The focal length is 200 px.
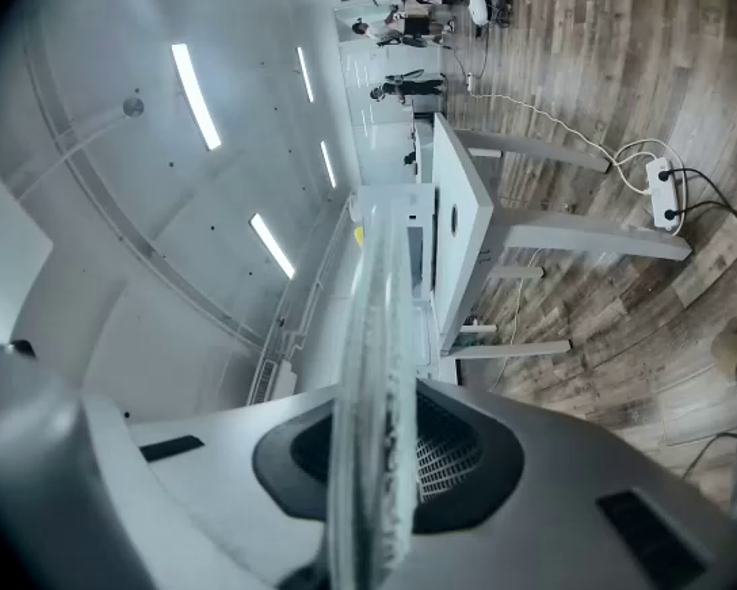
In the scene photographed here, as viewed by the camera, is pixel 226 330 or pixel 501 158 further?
pixel 226 330

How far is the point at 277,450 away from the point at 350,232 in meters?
5.396

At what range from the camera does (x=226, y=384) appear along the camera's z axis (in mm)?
2552

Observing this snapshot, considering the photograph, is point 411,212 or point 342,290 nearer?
point 411,212

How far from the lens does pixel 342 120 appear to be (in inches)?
147.84

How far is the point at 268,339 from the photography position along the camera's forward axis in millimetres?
3080

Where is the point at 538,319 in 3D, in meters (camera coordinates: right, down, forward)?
(1.030, 0.164, 1.005)

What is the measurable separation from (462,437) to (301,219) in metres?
4.934

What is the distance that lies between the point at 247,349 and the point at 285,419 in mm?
3546

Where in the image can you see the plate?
(370, 347)

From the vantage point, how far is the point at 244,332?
3.000 metres

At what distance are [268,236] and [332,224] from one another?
7.807ft

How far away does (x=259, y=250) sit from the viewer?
333.0cm

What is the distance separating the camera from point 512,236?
0.267 meters

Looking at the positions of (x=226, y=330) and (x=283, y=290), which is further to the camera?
(x=283, y=290)

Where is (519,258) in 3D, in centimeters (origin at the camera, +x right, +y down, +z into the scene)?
(105.6, -25.0, 119.8)

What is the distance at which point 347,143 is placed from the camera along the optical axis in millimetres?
4241

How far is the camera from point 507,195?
125.4 cm
